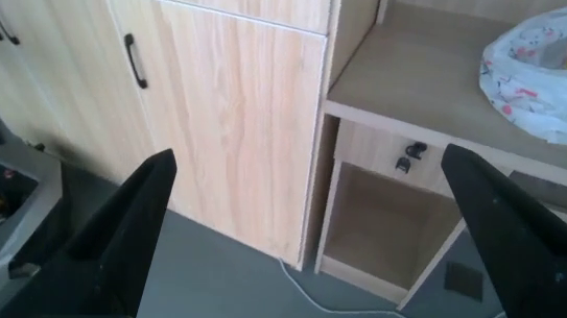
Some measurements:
The camera is separated from pixel (x=402, y=63) by 660 mm.
Seen from the camera, pixel (x=202, y=255) lies at a depth of 1074 mm.
The Euclidean distance from pixel (x=536, y=148) to pixel (x=8, y=72) measures 1270 mm.
Of the pair pixel (x=536, y=148) and pixel (x=39, y=196), the one farther out is pixel (x=39, y=196).
For pixel (x=8, y=72) versus pixel (x=559, y=62), closer to the camera is pixel (x=559, y=62).
Looking through the camera, pixel (x=10, y=30) is about 829 mm away.
From pixel (x=402, y=63) to pixel (x=202, y=255) it is 806 mm.
